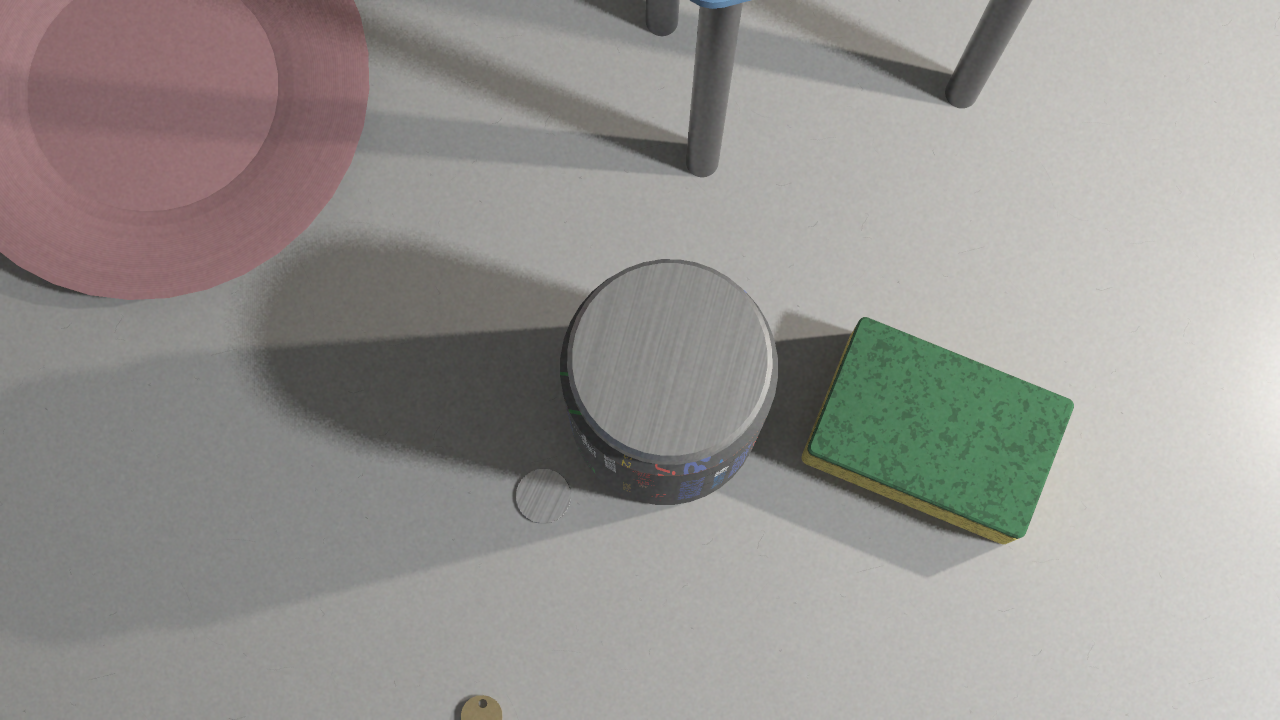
Estimate how far the sponge at (938, 431) lies from pixel (926, 390) in the physical scene. Reply in plain English.
Somewhere around 1.9 centimetres.
Distance of pixel (579, 215) relative to the jar at (667, 380)? Reply in plain English.
Somewhere around 18.1 centimetres.
depth of the jar at (667, 380)
Reply in plain English.
I'd say 76.9 centimetres.
Estimate the distance between the camera and pixel (603, 417). Reply in plain English.
About 76.7 centimetres.
So how far away from us is the sponge at (938, 431) in this picture? Reply in plain English.
87.3 centimetres or so.
Camera-to-coin at (543, 496) range? Reply in plain English.
Approximately 90.6 centimetres.
